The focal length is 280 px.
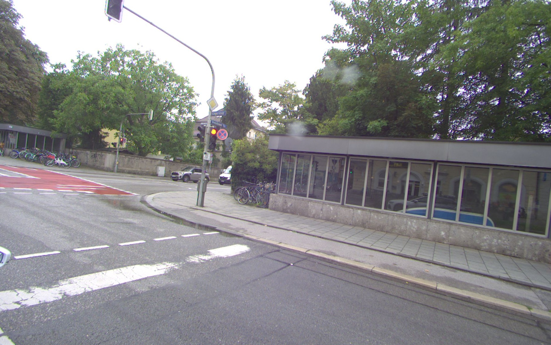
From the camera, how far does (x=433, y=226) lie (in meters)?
8.87

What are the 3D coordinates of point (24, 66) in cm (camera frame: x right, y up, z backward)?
(-3302, 1432, -3701)

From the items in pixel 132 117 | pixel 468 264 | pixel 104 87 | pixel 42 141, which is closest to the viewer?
pixel 468 264

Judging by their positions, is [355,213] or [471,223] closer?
[471,223]

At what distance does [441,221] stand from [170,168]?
98.4 feet

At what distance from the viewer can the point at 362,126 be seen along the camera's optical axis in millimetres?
12262

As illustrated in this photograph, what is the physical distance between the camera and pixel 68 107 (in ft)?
85.7

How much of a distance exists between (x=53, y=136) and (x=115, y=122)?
21.0 feet

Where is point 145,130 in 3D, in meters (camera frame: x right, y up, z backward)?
(-13.86, 5.03, -29.89)

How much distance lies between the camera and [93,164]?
94.5 feet

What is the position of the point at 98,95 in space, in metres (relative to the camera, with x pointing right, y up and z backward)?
(-16.42, 7.48, -26.11)

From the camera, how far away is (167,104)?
31.0m

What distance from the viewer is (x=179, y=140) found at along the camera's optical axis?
3253cm

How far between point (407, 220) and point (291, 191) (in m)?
5.71

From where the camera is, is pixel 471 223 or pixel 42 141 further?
pixel 42 141

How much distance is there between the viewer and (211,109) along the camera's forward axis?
10899 mm

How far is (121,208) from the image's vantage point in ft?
29.8

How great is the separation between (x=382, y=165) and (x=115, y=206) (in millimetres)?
11253

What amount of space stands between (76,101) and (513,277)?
29.2 m

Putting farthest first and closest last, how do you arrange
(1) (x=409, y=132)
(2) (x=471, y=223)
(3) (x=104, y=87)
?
(3) (x=104, y=87) > (1) (x=409, y=132) > (2) (x=471, y=223)

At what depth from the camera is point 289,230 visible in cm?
841

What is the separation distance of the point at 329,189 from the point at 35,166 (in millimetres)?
23369
